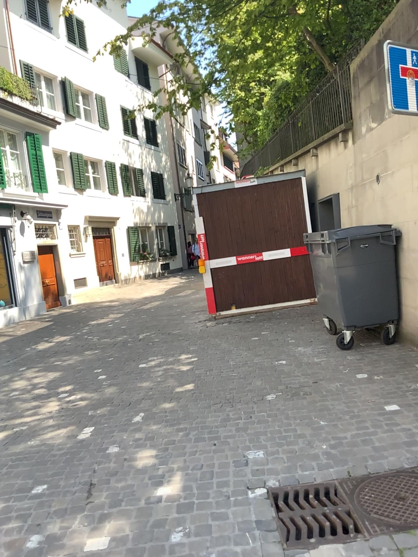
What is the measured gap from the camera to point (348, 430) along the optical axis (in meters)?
3.13

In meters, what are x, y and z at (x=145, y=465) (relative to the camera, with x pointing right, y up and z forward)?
(-0.41, -1.22, 3.00)

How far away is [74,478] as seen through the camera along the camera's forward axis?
2955mm

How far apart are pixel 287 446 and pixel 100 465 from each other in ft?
4.09

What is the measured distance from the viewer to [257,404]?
384cm

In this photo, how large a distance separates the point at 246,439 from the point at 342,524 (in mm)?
1089

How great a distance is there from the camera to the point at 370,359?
4602mm

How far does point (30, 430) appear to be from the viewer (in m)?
3.93

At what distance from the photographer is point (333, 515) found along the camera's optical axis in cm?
227

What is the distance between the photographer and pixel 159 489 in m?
2.68

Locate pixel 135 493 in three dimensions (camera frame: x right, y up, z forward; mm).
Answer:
(-431, -1249, 2670)

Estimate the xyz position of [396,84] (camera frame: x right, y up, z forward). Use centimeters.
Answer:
(150, 154, 372)

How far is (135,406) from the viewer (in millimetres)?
4191

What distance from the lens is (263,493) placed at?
2.52m

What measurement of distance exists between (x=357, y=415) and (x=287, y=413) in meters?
0.52
